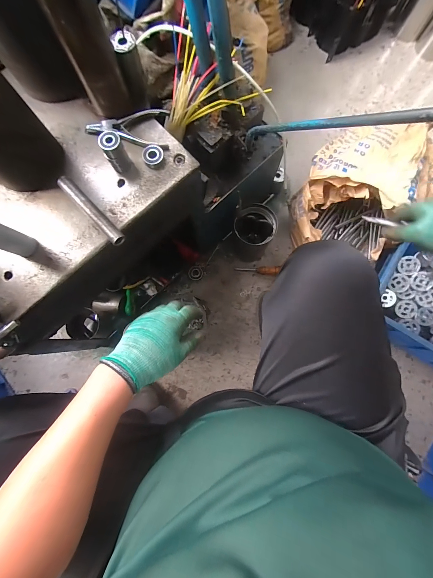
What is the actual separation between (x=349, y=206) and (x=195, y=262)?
52.9cm

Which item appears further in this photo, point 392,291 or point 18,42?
point 392,291

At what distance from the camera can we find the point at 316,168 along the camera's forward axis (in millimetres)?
716

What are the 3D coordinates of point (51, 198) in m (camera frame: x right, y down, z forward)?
(-0.271, -0.148, 0.419)

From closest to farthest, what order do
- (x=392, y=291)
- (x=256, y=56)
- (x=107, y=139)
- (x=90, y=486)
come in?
(x=90, y=486)
(x=107, y=139)
(x=392, y=291)
(x=256, y=56)

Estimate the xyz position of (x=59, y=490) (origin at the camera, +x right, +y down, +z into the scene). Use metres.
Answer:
(-0.172, 0.220, 0.280)

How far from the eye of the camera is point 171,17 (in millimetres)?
484

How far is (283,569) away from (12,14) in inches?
25.69

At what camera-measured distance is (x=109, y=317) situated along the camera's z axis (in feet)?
2.606

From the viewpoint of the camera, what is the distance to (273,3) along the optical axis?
86.0 cm

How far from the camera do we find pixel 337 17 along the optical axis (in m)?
0.895

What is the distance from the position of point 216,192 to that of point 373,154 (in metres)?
0.457

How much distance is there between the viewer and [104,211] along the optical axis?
405 mm

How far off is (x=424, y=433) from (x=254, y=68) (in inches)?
49.04

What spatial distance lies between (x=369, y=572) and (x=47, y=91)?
0.663 m

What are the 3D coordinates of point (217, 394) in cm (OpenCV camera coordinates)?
(0.2, 18.6, 45.1)

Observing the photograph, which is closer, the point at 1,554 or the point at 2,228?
the point at 1,554

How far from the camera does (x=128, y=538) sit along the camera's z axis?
0.263 m

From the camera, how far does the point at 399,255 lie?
70.6cm

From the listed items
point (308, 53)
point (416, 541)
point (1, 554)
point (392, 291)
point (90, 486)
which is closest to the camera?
point (416, 541)

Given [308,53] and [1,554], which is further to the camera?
[308,53]

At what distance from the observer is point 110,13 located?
514 mm

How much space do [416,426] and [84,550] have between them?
88.5 cm
